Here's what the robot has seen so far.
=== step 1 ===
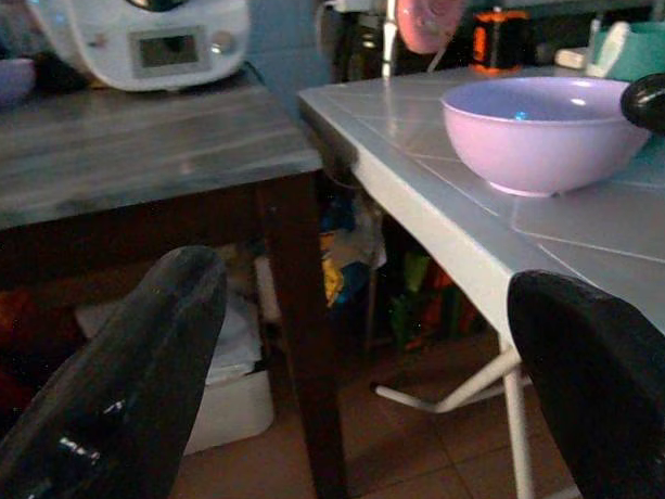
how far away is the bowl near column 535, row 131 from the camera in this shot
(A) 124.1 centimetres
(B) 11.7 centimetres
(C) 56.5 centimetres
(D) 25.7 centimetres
D
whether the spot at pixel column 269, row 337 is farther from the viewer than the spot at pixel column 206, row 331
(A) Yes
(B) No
A
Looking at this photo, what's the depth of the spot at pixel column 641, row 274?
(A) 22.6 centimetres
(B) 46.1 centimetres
A
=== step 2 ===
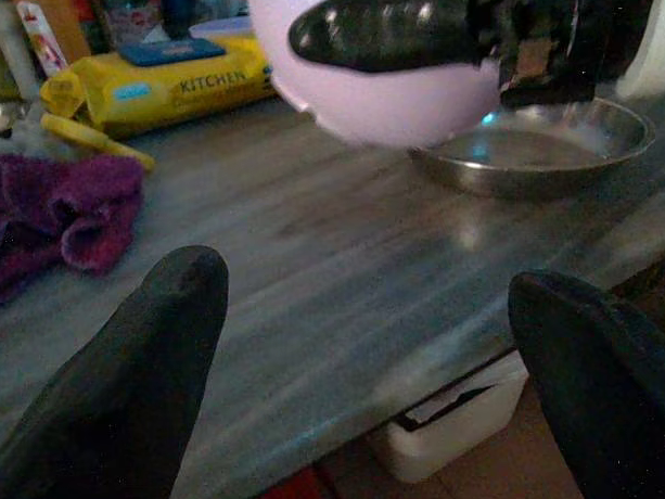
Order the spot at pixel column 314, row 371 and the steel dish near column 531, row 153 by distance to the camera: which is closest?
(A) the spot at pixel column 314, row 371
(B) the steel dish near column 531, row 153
A
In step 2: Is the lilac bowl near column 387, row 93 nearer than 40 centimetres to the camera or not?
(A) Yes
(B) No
A
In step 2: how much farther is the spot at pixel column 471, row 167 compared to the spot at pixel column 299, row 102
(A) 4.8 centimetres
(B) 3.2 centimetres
B
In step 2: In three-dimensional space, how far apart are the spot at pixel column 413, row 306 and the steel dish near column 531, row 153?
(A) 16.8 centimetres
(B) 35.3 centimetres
A
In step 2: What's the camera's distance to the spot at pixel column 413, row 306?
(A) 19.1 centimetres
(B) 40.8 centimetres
A
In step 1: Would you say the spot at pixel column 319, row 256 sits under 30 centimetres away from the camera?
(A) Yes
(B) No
B
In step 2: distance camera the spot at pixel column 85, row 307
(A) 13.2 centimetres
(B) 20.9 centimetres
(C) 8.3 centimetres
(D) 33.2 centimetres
B
